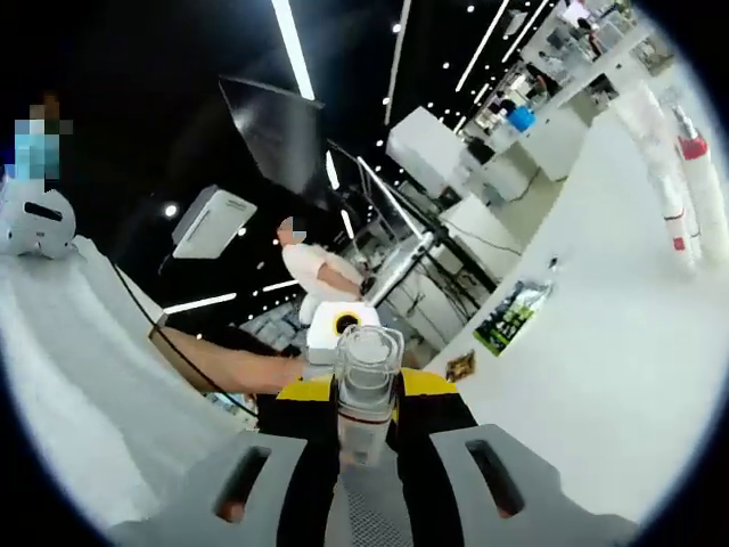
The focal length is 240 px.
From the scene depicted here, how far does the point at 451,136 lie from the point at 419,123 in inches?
27.02

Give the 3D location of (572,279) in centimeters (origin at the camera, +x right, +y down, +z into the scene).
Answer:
(31.8, 1.8, 27.1)

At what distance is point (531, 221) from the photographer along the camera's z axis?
2.201 metres

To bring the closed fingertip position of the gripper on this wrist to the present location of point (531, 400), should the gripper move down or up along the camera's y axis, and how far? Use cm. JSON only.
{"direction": "down", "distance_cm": 9.5}

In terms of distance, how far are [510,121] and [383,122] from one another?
8.326 ft

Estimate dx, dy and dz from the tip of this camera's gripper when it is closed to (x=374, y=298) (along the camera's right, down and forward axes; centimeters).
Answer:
(0.6, 1.4, 42.6)

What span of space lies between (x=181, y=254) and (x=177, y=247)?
0.144m

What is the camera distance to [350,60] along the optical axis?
2.185 metres

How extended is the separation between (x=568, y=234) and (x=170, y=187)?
9.255 ft

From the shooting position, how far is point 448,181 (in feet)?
13.346

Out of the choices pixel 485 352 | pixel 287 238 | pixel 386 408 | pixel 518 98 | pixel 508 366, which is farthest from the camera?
pixel 518 98

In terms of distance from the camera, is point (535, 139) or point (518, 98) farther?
point (518, 98)

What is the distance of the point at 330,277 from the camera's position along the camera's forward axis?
143.2cm

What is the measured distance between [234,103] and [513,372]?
0.858m

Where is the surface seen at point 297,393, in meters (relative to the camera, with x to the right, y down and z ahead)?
(-0.027, 0.050, 0.084)

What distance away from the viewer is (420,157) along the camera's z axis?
4144 mm

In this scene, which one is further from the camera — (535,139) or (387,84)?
(387,84)

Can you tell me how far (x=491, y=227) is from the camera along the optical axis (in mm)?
1875

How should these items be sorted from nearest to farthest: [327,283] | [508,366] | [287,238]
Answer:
[508,366], [327,283], [287,238]

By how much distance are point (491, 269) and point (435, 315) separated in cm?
66.2

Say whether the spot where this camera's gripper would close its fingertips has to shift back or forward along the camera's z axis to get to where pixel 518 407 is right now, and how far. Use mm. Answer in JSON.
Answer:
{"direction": "forward", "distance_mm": 74}

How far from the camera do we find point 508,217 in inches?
116.03

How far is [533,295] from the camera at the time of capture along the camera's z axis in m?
0.337

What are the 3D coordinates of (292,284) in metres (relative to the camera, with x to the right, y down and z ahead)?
(-1.690, 0.370, 5.297)

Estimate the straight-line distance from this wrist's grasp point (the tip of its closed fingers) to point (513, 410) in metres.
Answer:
0.209

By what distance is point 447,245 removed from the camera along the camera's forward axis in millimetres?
711
